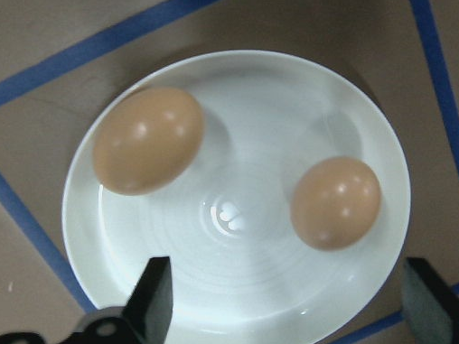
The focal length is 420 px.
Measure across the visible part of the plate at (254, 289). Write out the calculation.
True span: about 18.4 cm
Edges: (63, 201), (409, 201)
Apparent span = 409 - 63 = 346 px
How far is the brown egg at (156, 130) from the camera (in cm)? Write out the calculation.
True span: about 5.7 cm
Edges: (103, 184), (192, 95)
Apparent span = sqrt((192 - 103)^2 + (184 - 95)^2) = 126 px
Depth = focal length * true span / apparent span = 420 * 5.7 / 126 = 19.0 cm
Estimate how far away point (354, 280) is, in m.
0.256
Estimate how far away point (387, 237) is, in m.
0.246
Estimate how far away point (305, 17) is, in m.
0.209
